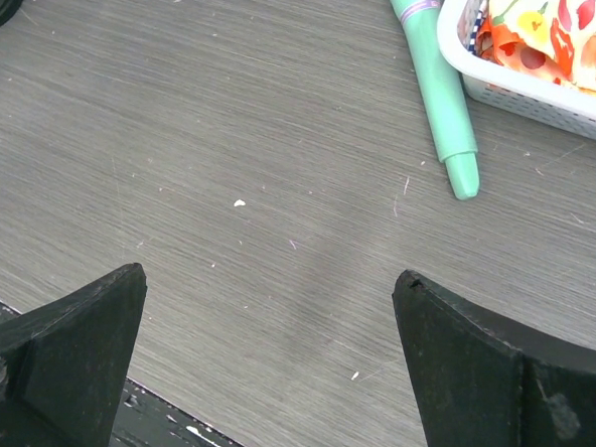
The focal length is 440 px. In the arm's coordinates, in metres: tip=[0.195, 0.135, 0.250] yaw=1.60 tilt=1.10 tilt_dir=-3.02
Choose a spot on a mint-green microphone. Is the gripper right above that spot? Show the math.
Mint-green microphone: at (433, 81)
Where the gripper would land: (322, 304)
Error right in the picture ≈ 0.102 m
Error up in the picture ≈ 0.182 m
Picture right, in the arm's axes = (cos(yaw), sin(yaw)) = (cos(1.60), sin(1.60)) = (-0.029, 1.000)
Picture up, in the arm's axes = (-sin(yaw), cos(yaw)) = (-1.000, -0.029)
Move = error right · picture right + error up · picture up = 0.102 · (-0.029, 1.000) + 0.182 · (-1.000, -0.029) = (-0.185, 0.097) m
New position = tip + move = (0.195, 0.135) + (-0.185, 0.097) = (0.010, 0.232) m
Distance to move = √((-0.185)² + 0.097²) = 0.209 m
Lined up (within 0.02 m)? 0.209 ≥ 0.02, so no
